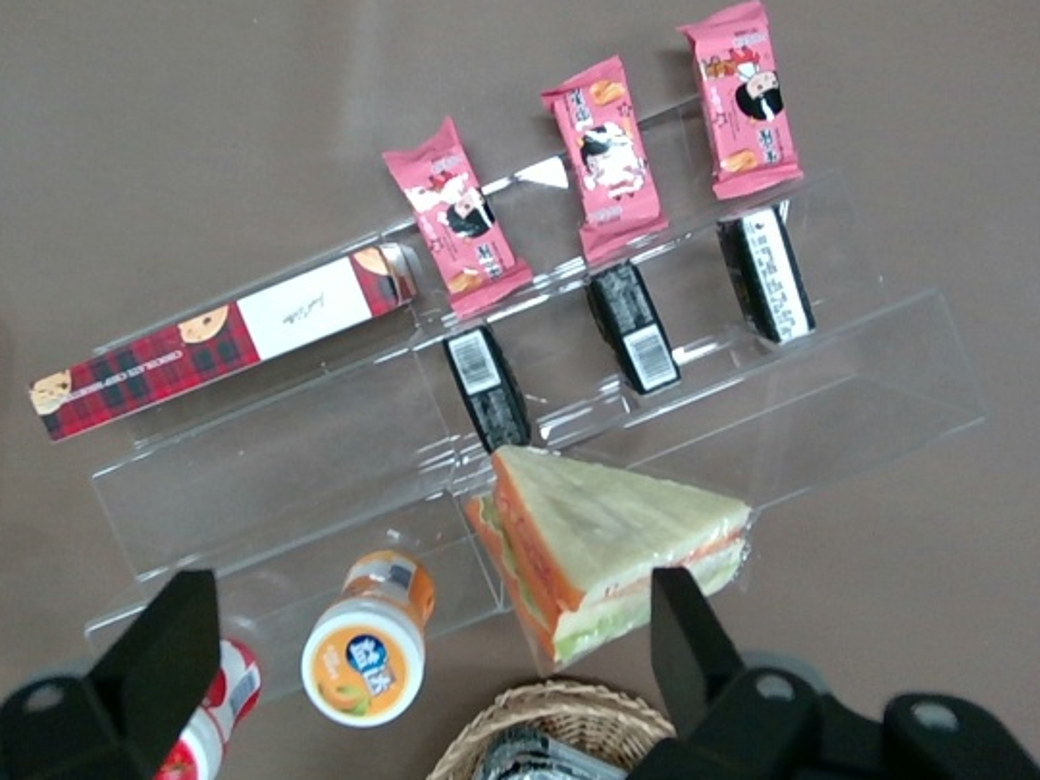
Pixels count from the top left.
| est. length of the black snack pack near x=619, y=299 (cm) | 7.1 |
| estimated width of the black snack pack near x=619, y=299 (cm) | 3.1 |
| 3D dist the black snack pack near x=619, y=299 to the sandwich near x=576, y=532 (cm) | 13.6 |
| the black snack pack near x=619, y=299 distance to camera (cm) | 41.1 |
